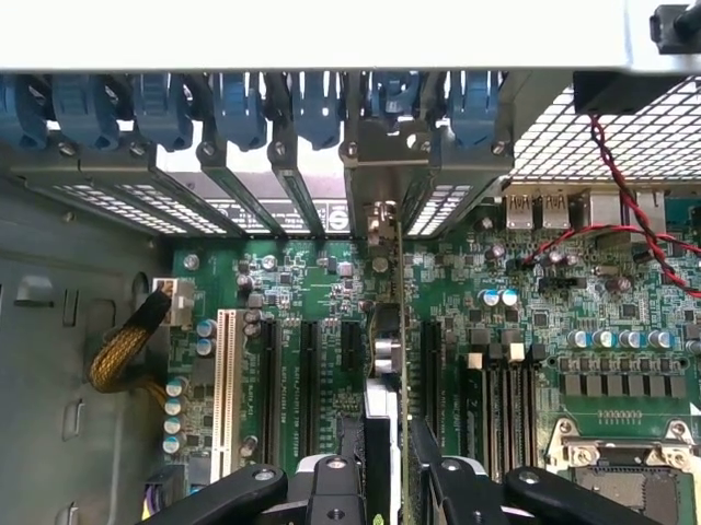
the green motherboard at (x=318, y=284) vs point (x=288, y=26) farther: the green motherboard at (x=318, y=284)
the blue retention clips at (x=318, y=108) distance to camera: 10.8 cm
estimated depth of point (x=127, y=443): 19.9 cm
farther from camera (point (x=678, y=284) vs point (x=130, y=305)): point (x=130, y=305)
measured depth of point (x=47, y=203): 14.7 cm
point (x=34, y=417) depth estimate: 14.3 cm
measured depth of point (x=167, y=284): 20.4 cm
